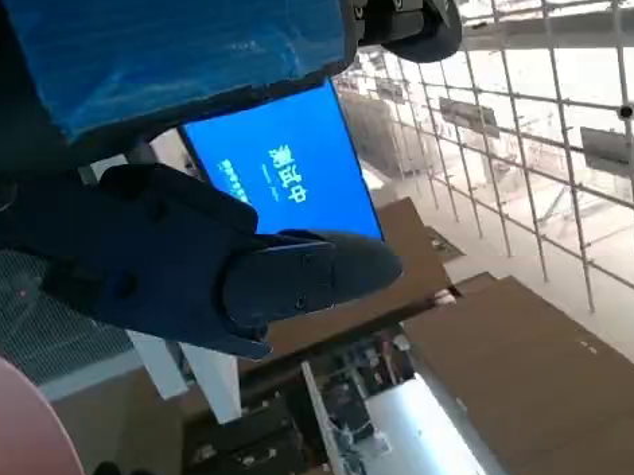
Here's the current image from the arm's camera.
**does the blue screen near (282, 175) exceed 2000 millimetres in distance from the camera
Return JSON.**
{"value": false}

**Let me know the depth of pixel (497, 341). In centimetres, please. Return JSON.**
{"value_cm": 296.3}

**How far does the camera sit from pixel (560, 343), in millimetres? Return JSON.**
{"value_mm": 2813}

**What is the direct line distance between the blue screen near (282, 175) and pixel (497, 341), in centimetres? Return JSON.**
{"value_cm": 218.9}

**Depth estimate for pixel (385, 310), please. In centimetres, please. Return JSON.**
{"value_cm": 357.1}

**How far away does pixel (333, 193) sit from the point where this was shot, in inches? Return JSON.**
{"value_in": 49.9}

